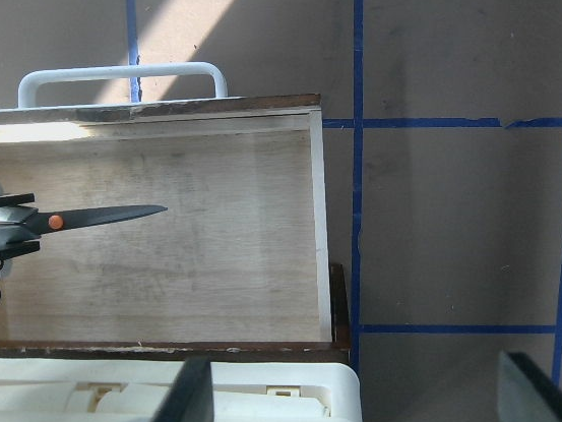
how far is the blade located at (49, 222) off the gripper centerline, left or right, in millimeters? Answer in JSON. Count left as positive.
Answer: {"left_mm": 202}
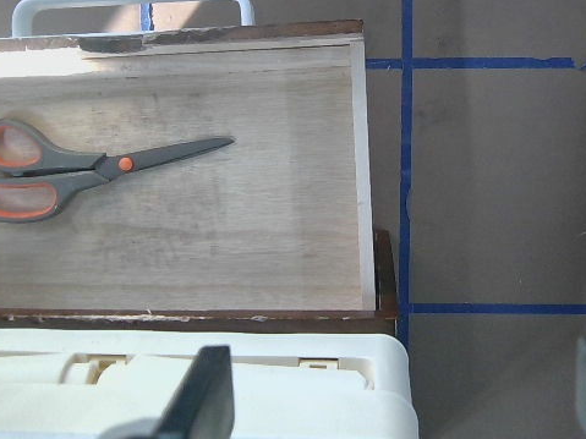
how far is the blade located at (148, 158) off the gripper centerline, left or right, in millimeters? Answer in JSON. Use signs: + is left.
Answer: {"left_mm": 170}
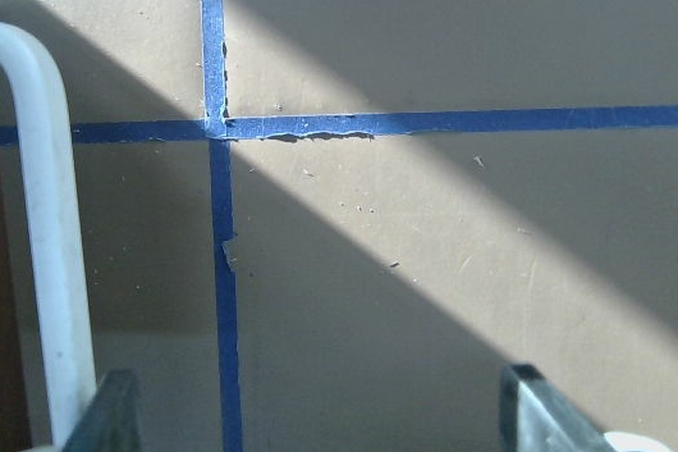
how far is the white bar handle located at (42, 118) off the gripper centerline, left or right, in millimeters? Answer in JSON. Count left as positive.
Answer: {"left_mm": 73}
